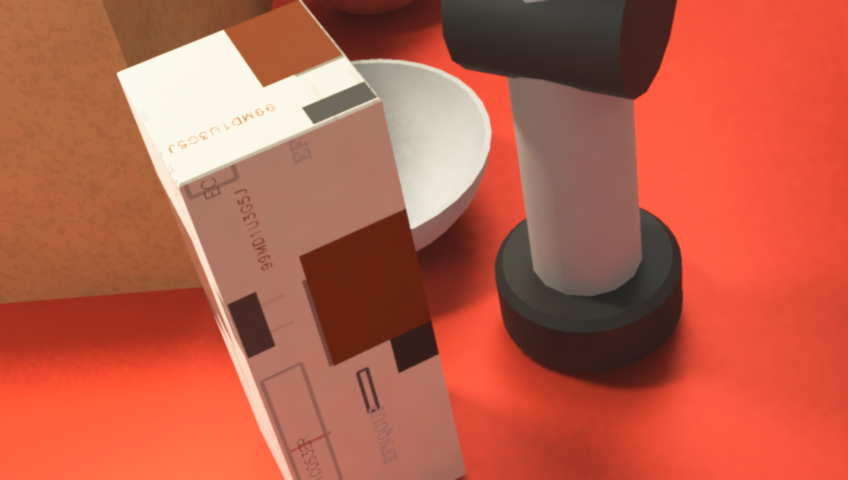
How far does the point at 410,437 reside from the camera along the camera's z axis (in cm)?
51.5

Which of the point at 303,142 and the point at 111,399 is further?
the point at 111,399

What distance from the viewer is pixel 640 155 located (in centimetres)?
67.3

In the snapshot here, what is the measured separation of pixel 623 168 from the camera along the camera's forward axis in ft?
1.71

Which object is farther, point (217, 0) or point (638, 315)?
point (217, 0)

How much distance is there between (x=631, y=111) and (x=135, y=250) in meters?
0.27

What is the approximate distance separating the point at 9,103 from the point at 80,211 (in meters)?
0.07

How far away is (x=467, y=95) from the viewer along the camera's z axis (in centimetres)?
65.9

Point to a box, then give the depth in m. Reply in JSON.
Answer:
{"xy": [302, 246], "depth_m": 0.427}

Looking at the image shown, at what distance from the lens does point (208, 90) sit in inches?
16.62

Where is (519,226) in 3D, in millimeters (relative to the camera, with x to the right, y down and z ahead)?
(45, -6, 599)

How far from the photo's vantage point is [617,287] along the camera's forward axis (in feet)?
1.84

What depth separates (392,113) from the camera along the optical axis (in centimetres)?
69.7

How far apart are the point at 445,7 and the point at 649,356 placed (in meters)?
0.20

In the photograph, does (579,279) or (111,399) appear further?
(111,399)

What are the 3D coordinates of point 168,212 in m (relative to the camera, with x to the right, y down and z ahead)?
(-0.123, -0.013, 0.617)

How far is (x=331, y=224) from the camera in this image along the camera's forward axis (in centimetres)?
42.7

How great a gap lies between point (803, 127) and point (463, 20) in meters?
0.27
